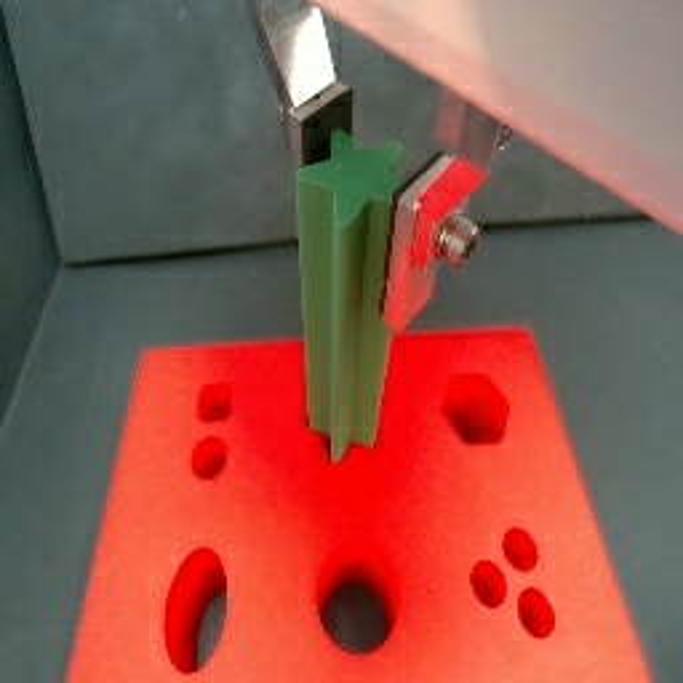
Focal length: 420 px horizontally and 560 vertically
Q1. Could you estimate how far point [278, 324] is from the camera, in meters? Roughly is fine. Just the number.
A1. 0.32

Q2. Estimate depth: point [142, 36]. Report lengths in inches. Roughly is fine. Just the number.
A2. 13

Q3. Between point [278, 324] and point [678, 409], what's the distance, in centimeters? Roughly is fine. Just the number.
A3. 28

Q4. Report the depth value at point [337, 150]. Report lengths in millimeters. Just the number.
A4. 135

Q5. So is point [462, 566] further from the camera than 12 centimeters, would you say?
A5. Yes

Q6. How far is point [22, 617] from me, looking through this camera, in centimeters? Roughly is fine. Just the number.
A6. 22

